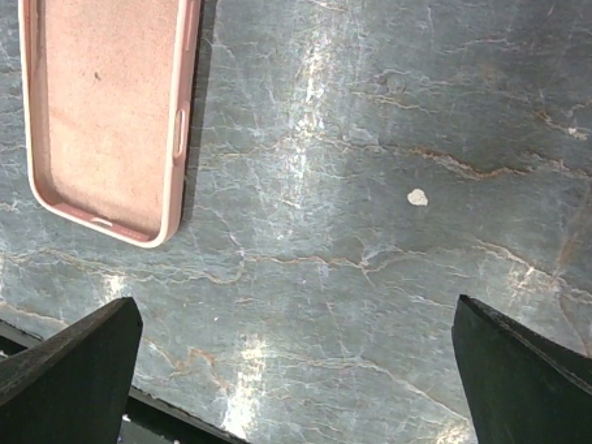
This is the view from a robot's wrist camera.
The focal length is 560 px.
**Question:** Lateral shift needed to align the end effector with the phone case seen at 111,9? Tell me briefly.
**Answer:** That's 71mm to the left.

**Question:** What advance is still needed to bring the fingertips level with the phone case seen at 111,9? Tell me briefly.
**Answer:** The phone case seen at 111,9: 128mm.

